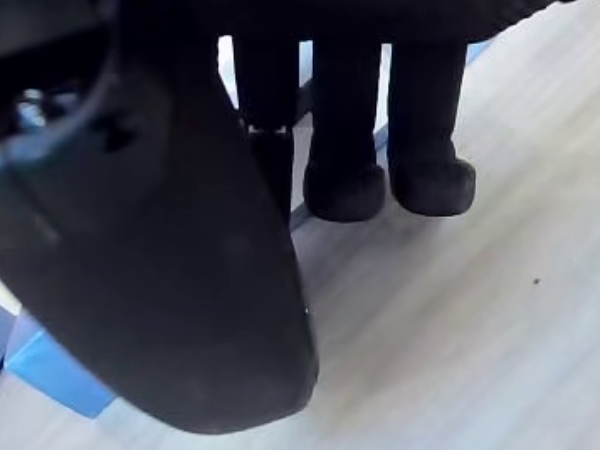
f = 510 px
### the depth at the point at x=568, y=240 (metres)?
0.110m

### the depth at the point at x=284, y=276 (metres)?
0.069m

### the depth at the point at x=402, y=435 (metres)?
0.107m

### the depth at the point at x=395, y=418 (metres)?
0.110m

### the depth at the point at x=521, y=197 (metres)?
0.127m

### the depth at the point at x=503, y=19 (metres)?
0.070m

